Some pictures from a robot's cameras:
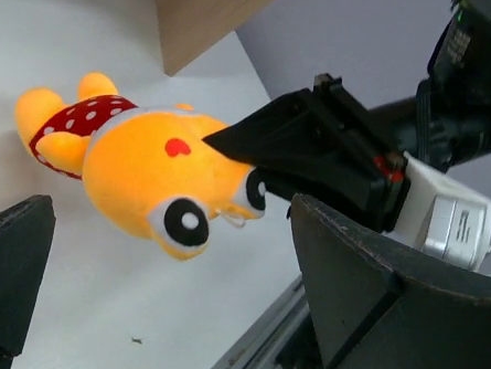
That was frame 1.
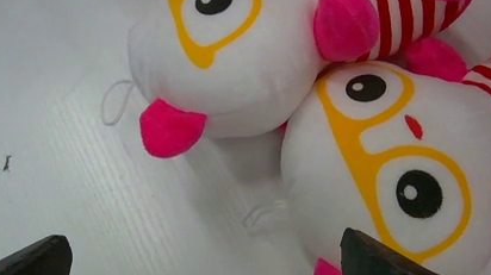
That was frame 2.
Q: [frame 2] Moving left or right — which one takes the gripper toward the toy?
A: right
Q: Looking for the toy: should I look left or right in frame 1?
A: left
